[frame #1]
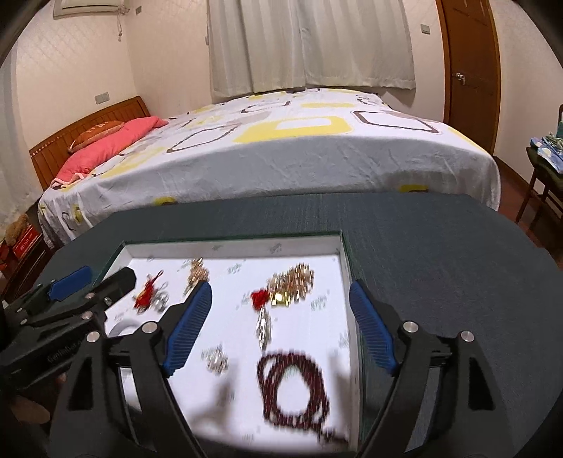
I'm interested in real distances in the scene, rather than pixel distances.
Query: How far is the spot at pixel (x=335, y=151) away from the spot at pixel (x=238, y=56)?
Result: 63.0 inches.
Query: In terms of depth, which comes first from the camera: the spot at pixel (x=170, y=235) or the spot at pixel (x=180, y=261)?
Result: The spot at pixel (x=180, y=261).
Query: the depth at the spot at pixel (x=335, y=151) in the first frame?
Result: 15.1 inches.
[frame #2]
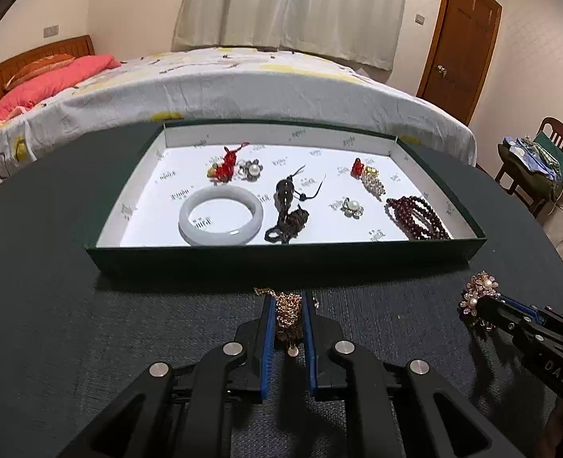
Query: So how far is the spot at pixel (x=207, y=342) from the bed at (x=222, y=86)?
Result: 19.1 inches.
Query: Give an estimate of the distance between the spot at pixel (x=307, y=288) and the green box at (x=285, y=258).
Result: 1.2 inches.
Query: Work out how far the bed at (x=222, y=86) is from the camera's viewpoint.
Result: 17.1 inches.
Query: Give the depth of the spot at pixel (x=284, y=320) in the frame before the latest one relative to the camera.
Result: 7.7 inches.
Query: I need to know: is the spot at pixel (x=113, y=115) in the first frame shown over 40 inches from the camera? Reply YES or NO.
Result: YES.
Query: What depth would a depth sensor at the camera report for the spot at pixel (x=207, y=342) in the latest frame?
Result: 4.9 inches.
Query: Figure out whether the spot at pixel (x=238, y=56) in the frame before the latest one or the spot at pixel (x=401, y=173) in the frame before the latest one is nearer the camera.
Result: The spot at pixel (x=401, y=173) in the frame before the latest one.
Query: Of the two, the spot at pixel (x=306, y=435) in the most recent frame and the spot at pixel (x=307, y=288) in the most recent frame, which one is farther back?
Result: The spot at pixel (x=307, y=288) in the most recent frame.
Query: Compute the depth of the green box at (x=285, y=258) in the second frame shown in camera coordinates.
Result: 5.7 inches.
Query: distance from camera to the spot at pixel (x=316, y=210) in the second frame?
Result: 8.6 inches.
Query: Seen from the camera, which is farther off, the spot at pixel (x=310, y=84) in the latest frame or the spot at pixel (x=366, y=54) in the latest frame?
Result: The spot at pixel (x=366, y=54) in the latest frame.
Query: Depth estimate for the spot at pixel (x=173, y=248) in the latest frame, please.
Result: 4.9 inches.
